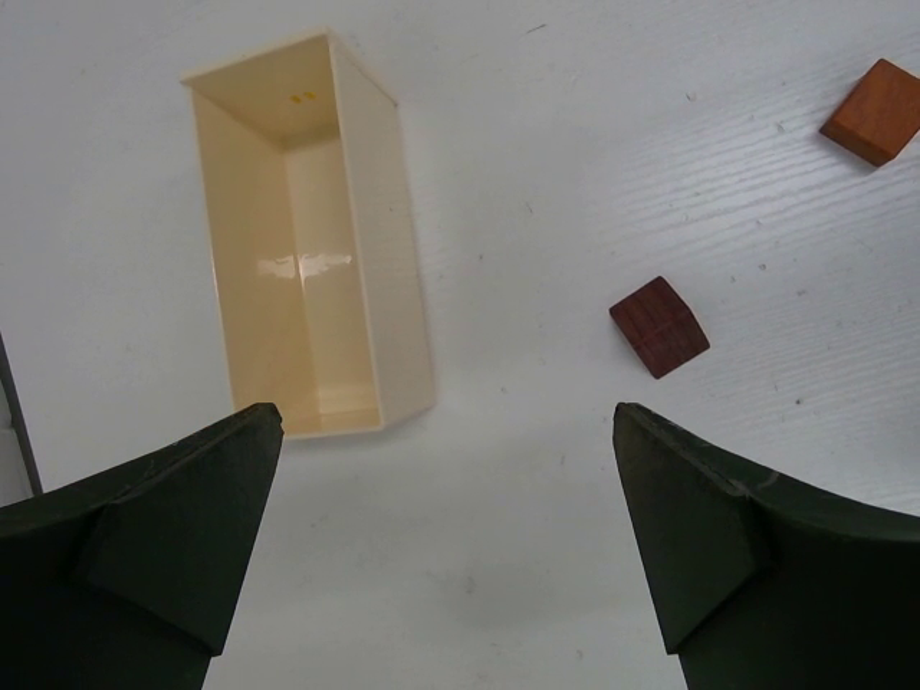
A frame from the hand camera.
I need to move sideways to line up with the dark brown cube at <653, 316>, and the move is 92 mm to the right.
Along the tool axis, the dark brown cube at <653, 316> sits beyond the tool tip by 91 mm.
